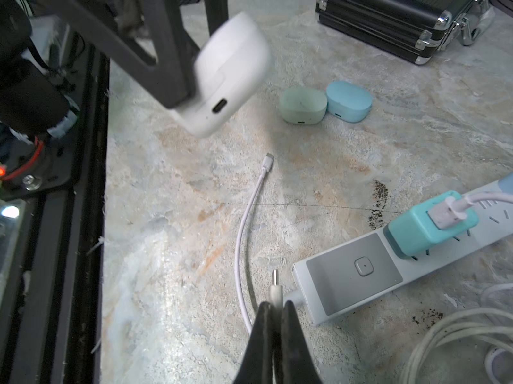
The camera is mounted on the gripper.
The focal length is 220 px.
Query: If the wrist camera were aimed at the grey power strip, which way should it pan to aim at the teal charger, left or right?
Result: Right
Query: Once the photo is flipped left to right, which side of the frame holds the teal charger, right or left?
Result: Left
